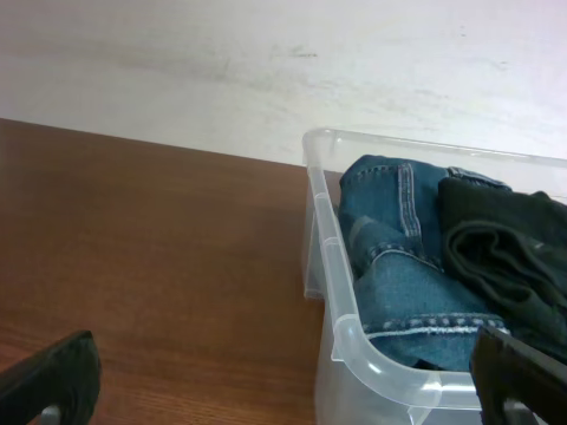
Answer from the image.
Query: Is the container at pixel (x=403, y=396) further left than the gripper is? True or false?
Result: false
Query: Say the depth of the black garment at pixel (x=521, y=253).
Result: Depth: 244 millimetres.
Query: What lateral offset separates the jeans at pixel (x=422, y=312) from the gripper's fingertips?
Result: Estimate: 73 millimetres to the right.
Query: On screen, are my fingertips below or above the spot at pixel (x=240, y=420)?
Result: In the picture, the fingertips are above the spot at pixel (x=240, y=420).
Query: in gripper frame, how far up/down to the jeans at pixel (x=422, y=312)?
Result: The up/down move of the end effector in its own frame that lines it up with the jeans at pixel (x=422, y=312) is 67 millimetres down.
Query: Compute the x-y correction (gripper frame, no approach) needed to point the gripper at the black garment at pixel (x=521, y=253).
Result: Go 150 millimetres to the right and 58 millimetres down.
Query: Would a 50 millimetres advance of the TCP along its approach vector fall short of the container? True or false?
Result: false
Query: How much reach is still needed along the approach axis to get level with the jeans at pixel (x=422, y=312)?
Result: Still 92 millimetres.
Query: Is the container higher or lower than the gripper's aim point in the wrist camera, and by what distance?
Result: You need 57 millimetres down.
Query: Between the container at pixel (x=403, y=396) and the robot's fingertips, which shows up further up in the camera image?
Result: The robot's fingertips are further up in the camera image.
